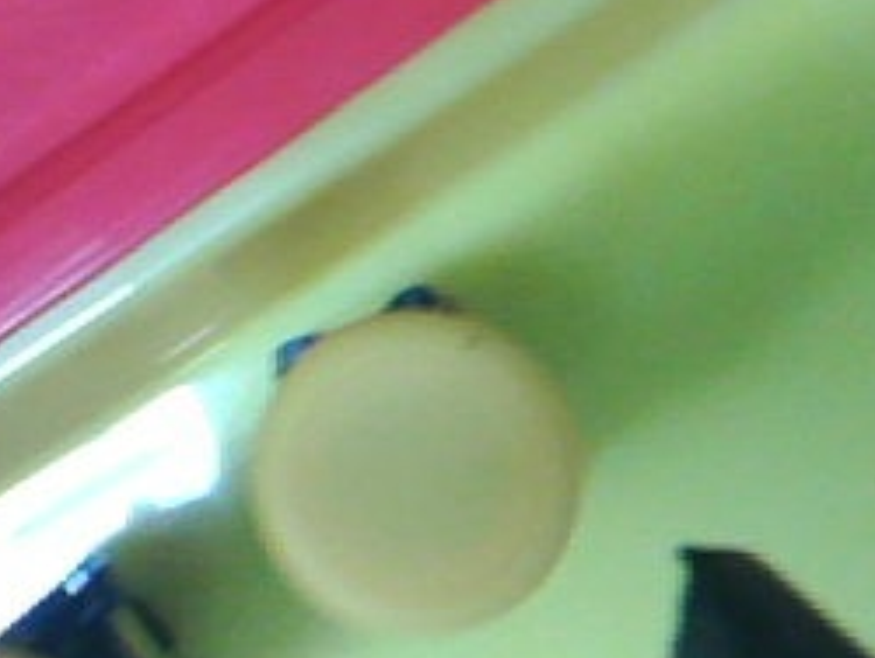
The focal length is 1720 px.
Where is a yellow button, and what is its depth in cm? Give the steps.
Position in the image: (414, 484)
Endpoints: (253, 470), (582, 470)
Size in the image = 582 - 253 = 329 px
Real size ≈ 3.9 cm
Depth = focal length * real size / size in the image = 1720 * 3.9 / 329 = 20.4 cm
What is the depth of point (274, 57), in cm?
25.4
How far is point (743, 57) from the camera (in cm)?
27.6
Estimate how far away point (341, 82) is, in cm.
25.1
